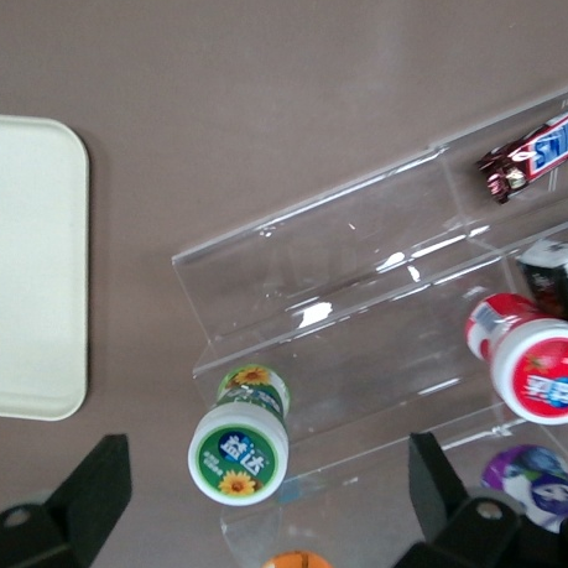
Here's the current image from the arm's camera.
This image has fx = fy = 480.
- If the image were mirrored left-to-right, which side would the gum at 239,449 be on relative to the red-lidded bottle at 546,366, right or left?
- right
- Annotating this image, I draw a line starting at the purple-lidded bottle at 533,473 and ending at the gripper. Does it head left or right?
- left
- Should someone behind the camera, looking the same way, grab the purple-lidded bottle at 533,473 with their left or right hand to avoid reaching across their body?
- right
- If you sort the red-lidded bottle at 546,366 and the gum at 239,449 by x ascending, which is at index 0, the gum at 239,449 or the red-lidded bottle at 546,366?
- the gum
